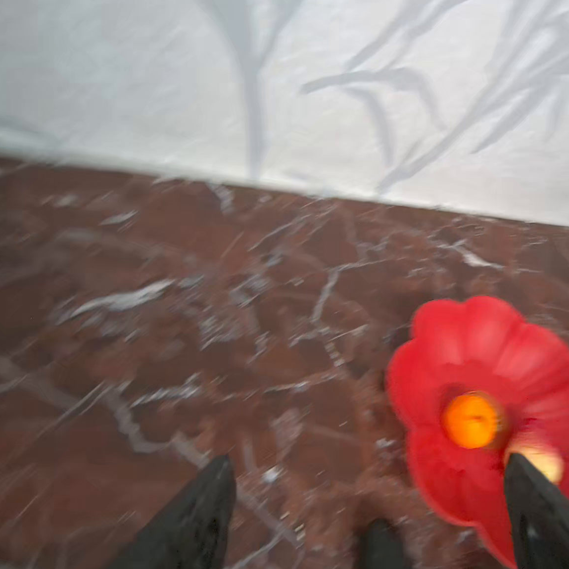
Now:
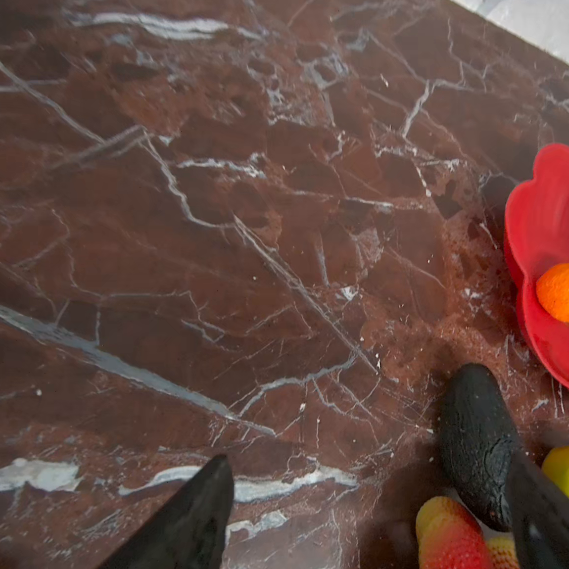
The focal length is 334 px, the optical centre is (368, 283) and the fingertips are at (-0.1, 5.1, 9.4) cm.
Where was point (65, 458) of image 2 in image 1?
out of view
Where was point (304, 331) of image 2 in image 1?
[232, 522]
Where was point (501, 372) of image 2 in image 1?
[421, 513]
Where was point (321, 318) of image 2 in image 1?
[246, 506]
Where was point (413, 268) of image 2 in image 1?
[329, 434]
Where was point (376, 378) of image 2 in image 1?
[298, 551]
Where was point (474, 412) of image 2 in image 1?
out of view
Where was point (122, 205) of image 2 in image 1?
[86, 452]
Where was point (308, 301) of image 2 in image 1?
[235, 492]
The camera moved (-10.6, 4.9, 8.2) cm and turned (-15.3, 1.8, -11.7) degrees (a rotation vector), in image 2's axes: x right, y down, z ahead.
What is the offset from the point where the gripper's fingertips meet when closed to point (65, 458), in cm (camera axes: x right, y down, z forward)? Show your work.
Match in image 1: out of view, so can't triangulate
Depth: about 16.4 cm
Right of the camera: about -15.0 cm
Down from the camera: about 8.1 cm
From the fingertips = (right, down, depth) - fingertips = (-15.0, 8.1, 16.4) - (-0.1, 5.1, 9.4) = (-14.9, 3.0, 7.0) cm
Between the fingers? no
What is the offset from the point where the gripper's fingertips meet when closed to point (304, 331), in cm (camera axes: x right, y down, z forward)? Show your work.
Match in image 1: (232, 522)
Lens distortion: small
With the camera's turn undone = (232, 522) rotated by (15.3, -1.8, 11.7) degrees = (205, 381)
Parallax in x = 205 - 304 = -99 px
Pixels from centre = 205 - 368 = -163 px
Depth = (focal length * move right - pixels from centre * move ahead) / parallax = (334 * (-10.6) - (-163) * 8.2) / (-99) = (-3540.4 - (-1336.6)) / (-99) = -2203.8 / (-99) = 22.3 cm
Right of the camera: about -4.3 cm
Down from the camera: about 3.0 cm
From the fingertips = (right, down, depth) - fingertips = (-4.3, 3.0, 22.3) - (-0.1, 5.1, 9.4) = (-4.2, -2.1, 12.9) cm
Between the fingers? no
